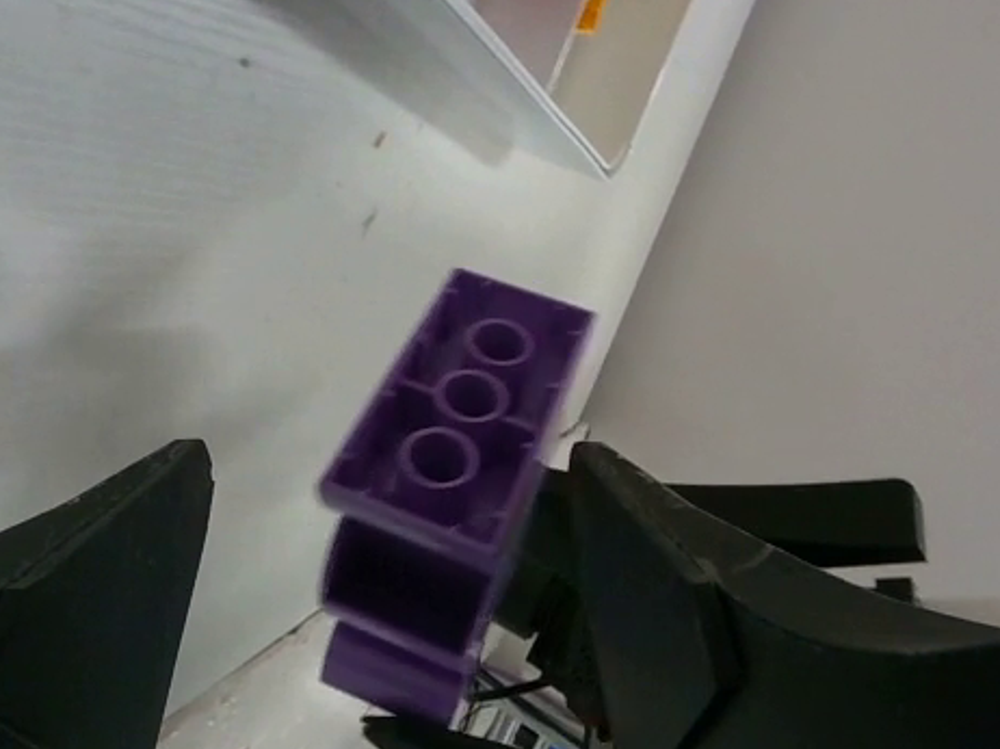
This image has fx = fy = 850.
The sideways correction needed to align the end effector with the purple lego at pixel (436, 472) is 0.6 cm right.
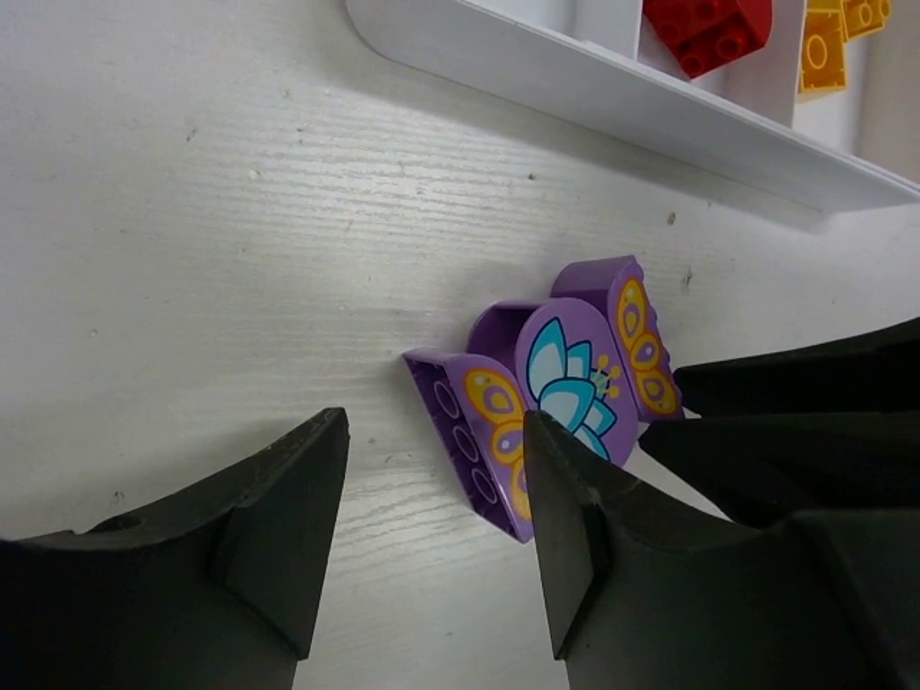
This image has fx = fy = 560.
The sideways correction needed to align the end effector with the white plastic tray at pixel (535, 53) is 2.7 cm right.
